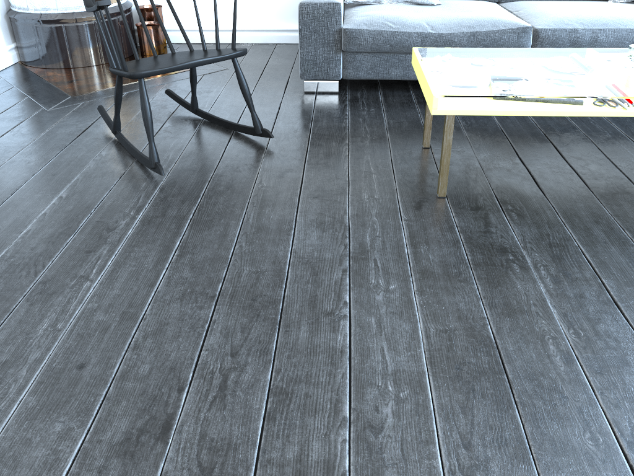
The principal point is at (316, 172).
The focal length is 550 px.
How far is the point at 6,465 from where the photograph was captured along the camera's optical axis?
1023 millimetres

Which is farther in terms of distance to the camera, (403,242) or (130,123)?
(130,123)

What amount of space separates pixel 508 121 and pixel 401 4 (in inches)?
40.7

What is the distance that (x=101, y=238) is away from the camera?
1.71 metres

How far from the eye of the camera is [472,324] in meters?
1.35

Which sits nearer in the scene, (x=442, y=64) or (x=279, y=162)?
(x=279, y=162)

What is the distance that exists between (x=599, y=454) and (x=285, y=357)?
655 millimetres

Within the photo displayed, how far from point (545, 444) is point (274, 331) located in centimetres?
63

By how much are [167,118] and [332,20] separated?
0.96 metres

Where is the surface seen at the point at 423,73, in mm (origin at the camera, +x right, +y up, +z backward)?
(369, 346, -1896)

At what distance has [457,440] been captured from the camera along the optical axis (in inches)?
41.7

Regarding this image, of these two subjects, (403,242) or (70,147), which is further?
(70,147)

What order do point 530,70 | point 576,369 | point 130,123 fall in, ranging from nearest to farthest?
point 576,369 < point 130,123 < point 530,70

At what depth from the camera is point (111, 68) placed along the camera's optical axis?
2.16 meters

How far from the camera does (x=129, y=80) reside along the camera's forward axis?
319 centimetres

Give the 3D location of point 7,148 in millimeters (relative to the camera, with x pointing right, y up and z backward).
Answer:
(-1323, 105, -2333)

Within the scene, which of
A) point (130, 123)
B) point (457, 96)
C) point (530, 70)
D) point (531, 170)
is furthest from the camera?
point (530, 70)

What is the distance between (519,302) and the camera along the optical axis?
141 cm

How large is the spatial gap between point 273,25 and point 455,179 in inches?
92.0

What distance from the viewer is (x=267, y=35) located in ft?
12.9

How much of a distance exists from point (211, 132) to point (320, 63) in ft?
2.43

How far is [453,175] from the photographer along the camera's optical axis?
2.07m

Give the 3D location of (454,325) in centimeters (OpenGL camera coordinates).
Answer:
(34, -38, -134)
